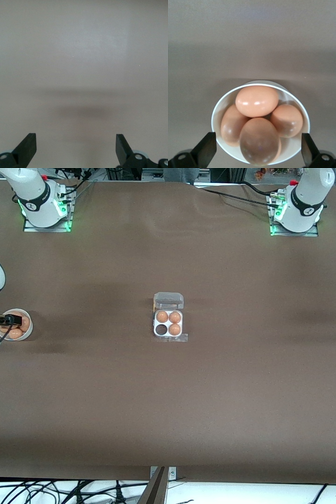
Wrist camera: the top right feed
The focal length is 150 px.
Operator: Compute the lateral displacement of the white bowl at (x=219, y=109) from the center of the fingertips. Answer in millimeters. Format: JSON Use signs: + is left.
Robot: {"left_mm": 51}
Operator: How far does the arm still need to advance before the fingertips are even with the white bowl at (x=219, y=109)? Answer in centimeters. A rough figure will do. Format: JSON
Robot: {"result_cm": 2}
